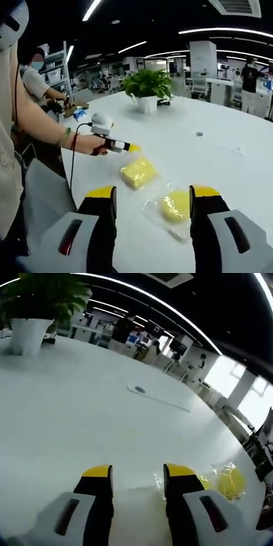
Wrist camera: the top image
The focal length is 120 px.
1. For the round block located at x=175, y=206 and the point at x=92, y=138, which is farther from the camera?
the point at x=92, y=138
2. I need the actual distance from the round block located at x=175, y=206 to the square block located at x=138, y=172, not the on-screen one. Report lengths in millimetres. No need to be exact.
approximately 159 mm
3. From this vantage point, how far off is the white table located at x=243, y=170 in millimetres? No need to be exact.
approximately 288 mm
4. What's the depth to the point at x=234, y=155 in millimetres? No need to be exact.
approximately 360 mm
